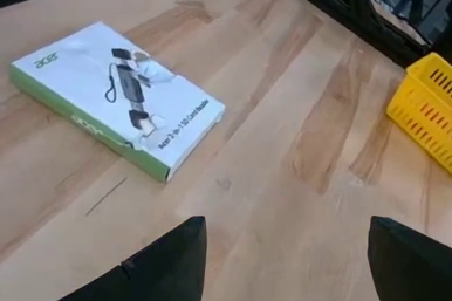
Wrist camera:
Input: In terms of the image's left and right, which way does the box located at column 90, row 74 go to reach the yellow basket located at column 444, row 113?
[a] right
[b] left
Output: a
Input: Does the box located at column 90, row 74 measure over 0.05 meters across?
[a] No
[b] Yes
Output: b
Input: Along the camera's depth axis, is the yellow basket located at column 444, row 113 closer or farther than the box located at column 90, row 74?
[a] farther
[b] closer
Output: a
